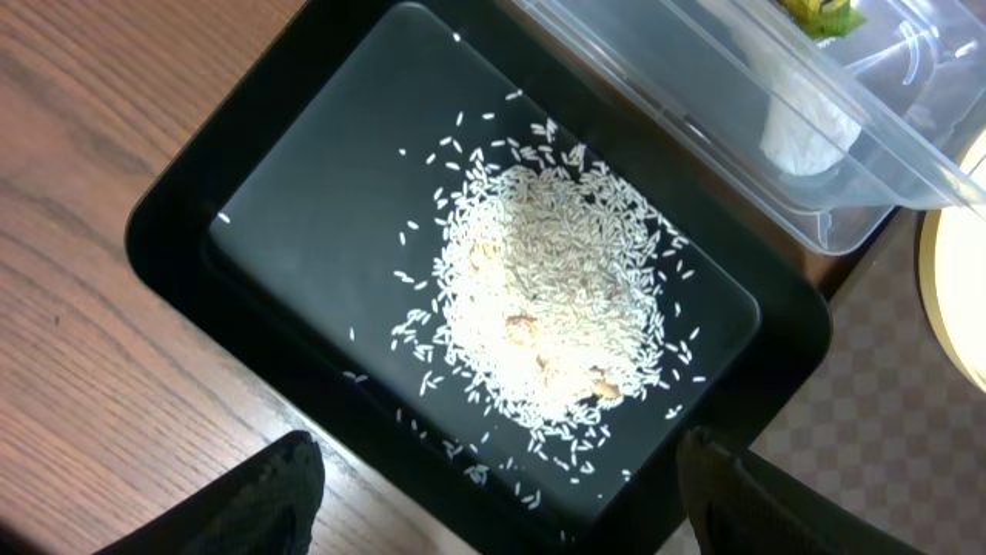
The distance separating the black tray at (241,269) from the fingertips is 20.1 cm.
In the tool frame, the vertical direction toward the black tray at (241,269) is down.
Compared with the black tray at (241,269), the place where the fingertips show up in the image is lower.
